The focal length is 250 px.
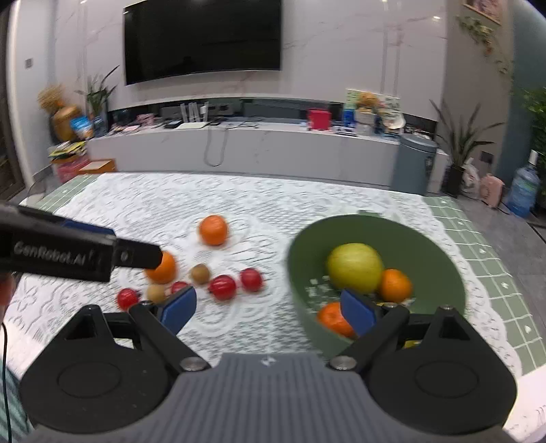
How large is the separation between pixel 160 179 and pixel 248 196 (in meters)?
0.256

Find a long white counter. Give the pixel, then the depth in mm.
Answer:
(256, 150), 1597 mm

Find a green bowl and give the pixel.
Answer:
(307, 273)

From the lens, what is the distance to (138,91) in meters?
1.665

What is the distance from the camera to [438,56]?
1222mm

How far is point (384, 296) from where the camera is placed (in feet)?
0.917

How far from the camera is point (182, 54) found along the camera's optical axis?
4.624 ft

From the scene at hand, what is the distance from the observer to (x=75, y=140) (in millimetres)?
1712

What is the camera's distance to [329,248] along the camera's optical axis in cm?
31.4

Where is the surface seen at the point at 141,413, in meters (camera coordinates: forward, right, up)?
(0.035, -0.024, -0.035)

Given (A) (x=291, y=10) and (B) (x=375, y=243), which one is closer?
(B) (x=375, y=243)

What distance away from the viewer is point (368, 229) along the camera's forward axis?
31.3 centimetres

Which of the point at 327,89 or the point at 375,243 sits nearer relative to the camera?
the point at 375,243

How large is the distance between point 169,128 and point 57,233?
1.824 m

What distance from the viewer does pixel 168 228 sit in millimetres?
429

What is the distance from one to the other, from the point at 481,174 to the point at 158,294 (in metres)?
2.447

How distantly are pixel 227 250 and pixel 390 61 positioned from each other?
70.04 inches

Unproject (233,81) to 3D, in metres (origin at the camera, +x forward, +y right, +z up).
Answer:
(1.585, -0.248, 1.043)

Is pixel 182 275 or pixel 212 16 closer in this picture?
pixel 182 275
